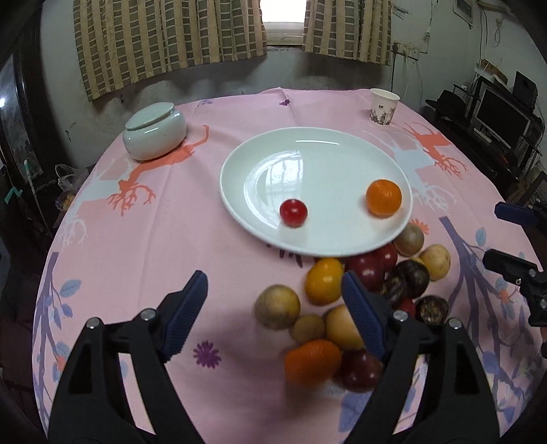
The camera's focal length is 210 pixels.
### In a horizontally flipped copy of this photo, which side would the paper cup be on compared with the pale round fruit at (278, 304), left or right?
left

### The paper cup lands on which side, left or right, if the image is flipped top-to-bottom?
right

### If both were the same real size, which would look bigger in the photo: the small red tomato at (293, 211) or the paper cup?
the small red tomato

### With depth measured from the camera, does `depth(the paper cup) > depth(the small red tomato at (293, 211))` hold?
yes

